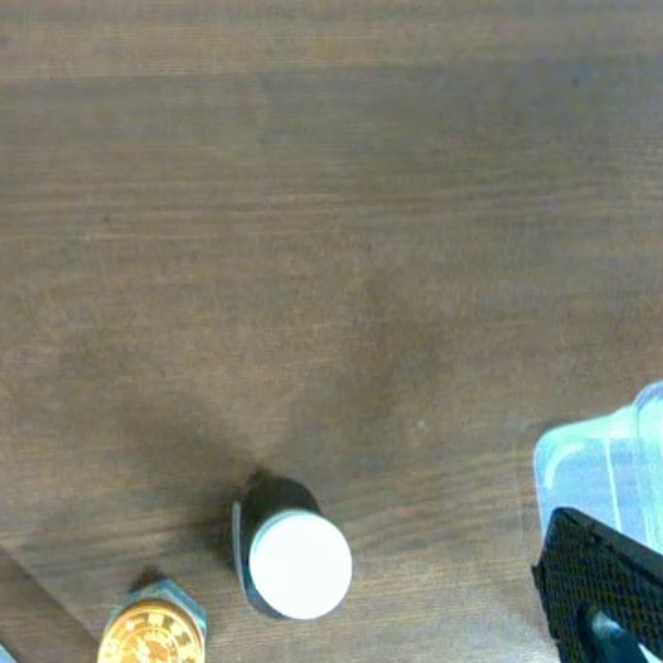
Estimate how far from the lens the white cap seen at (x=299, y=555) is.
18.0 centimetres

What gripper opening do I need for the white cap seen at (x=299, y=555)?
3.1 centimetres

